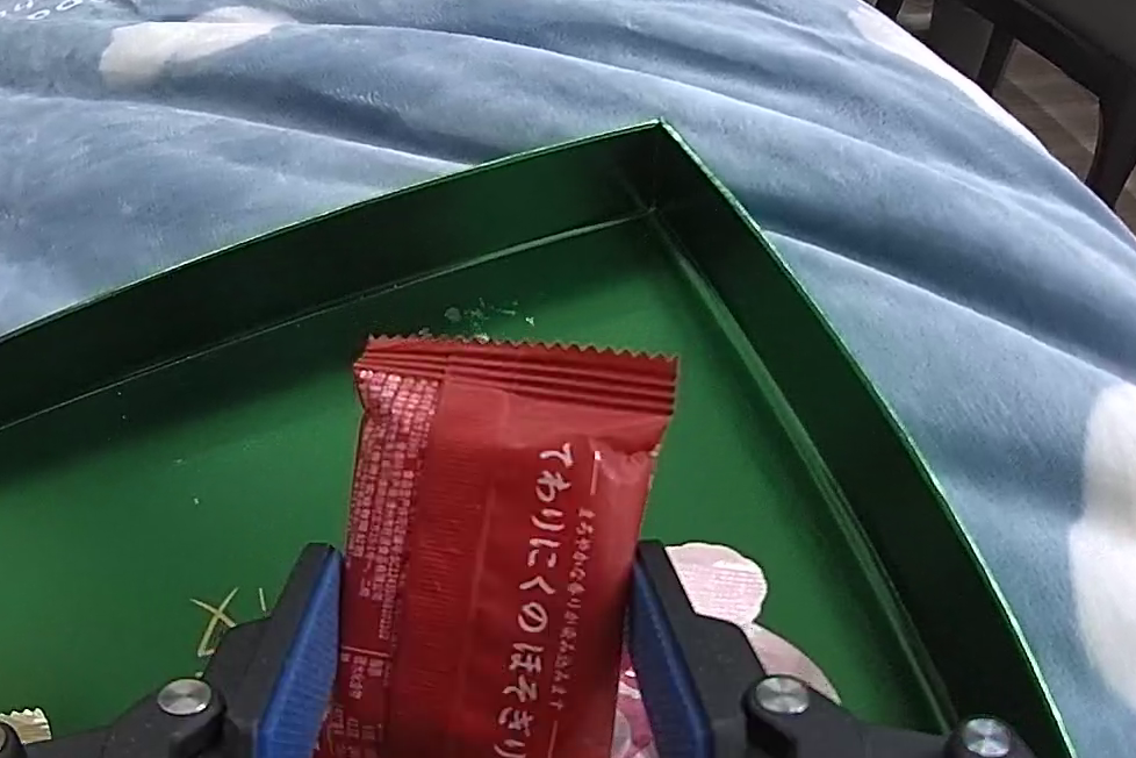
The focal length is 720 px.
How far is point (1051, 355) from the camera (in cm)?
15.8
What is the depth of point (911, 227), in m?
0.19
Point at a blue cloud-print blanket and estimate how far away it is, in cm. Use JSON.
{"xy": [234, 49], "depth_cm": 29.9}
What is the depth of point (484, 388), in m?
0.12
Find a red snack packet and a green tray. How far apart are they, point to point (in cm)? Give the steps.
Red snack packet: at (504, 464), depth ~ 11.4 cm
Green tray: at (52, 516), depth ~ 17.2 cm
Difference in the image plane ~ 12.6 cm
Depth difference = 17.2 - 11.4 = 5.8 cm
Straight-line distance = sqrt(difference in the image plane**2 + depth difference**2) = sqrt(12.6**2 + 5.8**2) = 13.9 cm
